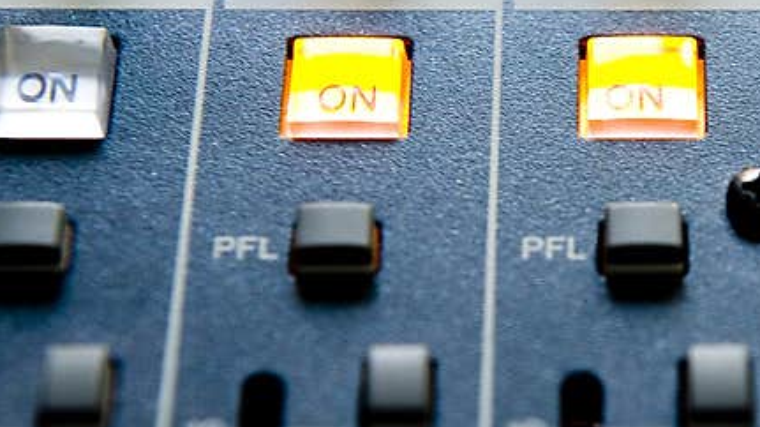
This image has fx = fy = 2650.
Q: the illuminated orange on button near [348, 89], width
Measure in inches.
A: 0.5 in
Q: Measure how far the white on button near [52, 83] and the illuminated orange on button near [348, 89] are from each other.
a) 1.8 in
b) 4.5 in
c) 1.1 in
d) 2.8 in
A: c)
